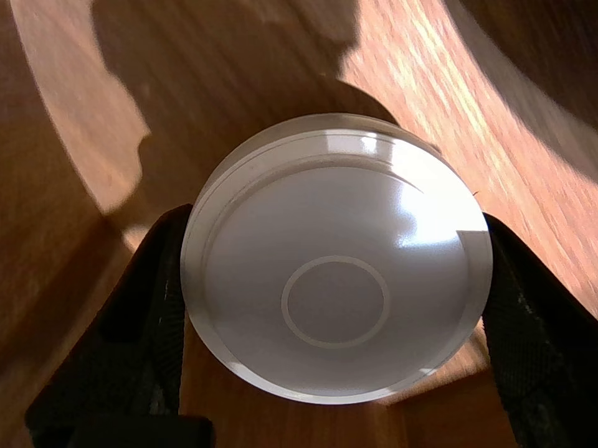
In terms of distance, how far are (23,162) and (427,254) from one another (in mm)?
146

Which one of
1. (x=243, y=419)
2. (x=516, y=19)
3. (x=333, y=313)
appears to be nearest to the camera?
(x=333, y=313)

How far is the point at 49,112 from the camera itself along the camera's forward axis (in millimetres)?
153

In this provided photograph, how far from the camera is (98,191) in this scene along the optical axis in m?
0.17

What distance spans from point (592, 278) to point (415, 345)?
0.11m

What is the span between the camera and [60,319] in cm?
14.9

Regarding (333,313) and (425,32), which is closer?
(333,313)

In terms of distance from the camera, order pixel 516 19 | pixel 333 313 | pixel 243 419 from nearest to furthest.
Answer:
pixel 333 313 → pixel 516 19 → pixel 243 419

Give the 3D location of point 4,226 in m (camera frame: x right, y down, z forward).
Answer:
(-0.103, 0.001, 0.135)

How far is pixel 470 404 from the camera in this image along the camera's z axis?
19.6 cm

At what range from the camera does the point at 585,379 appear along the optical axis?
67 millimetres

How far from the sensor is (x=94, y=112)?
152mm

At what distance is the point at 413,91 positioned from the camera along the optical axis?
13.8 cm

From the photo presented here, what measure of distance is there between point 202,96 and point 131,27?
3.3 centimetres

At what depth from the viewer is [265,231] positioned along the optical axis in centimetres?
8.6

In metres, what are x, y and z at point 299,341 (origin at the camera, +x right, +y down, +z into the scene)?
(0.000, 0.028, 0.095)

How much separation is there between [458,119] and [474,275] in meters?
0.07

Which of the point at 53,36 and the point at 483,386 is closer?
the point at 53,36

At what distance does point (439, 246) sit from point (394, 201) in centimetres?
1.5

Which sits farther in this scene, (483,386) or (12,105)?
(483,386)

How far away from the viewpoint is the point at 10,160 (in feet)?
0.46

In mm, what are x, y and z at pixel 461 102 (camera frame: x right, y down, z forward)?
(55, -41, 138)

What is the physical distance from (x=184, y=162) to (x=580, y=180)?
0.481 feet
